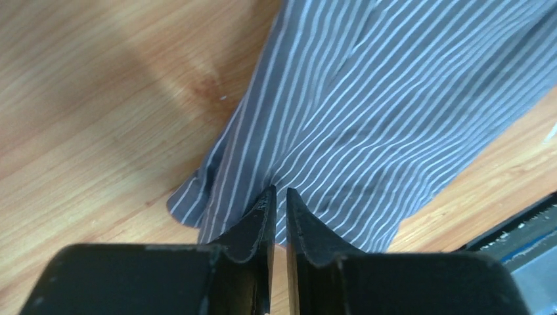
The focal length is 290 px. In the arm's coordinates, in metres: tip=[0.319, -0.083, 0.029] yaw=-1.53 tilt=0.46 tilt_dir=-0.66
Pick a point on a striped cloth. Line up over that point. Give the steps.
Striped cloth: at (395, 81)
Where the gripper would land: (276, 184)
Gap right in the image ~ 0.067 m
Gap up in the image ~ 0.051 m
Image right, in the arm's axes = (cos(yaw), sin(yaw)) = (cos(-1.53), sin(-1.53)) = (0.041, -0.999)
Image up, in the arm's axes = (-sin(yaw), cos(yaw)) = (0.999, 0.041)
Move = gap right * image right + gap up * image up = 0.067 * (0.041, -0.999) + 0.051 * (0.999, 0.041) = (0.054, -0.065) m
Target = tip + move = (0.319, -0.083) + (0.054, -0.065) = (0.373, -0.148) m
Distance to move = sqrt(0.054**2 + (-0.065)**2) = 0.085 m
Already lined up (within 0.02 m)? 0.085 >= 0.02, so no
